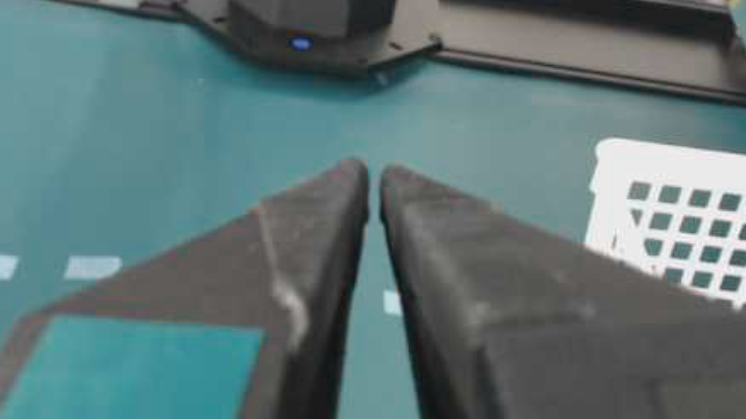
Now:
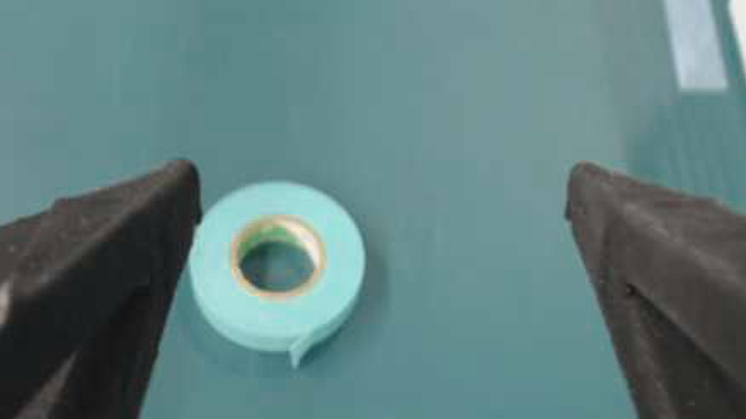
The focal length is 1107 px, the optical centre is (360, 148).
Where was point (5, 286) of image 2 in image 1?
on the gripper
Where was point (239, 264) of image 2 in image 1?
out of view
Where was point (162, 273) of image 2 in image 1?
on the gripper
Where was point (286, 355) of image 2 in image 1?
out of view
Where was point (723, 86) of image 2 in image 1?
hidden
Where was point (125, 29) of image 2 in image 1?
hidden
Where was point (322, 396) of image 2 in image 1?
out of view
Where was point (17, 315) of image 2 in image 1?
on the gripper
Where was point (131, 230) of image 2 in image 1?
on the gripper
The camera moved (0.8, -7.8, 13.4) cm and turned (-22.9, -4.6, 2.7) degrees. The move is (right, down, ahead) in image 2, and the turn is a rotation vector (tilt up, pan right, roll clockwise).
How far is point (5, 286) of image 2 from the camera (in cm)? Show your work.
Match in image 1: it moves with the camera, so can't triangulate
Estimated depth ~ 9.7 cm
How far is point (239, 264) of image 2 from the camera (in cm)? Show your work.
Match in image 1: out of view, so can't triangulate
Estimated depth ~ 34.8 cm
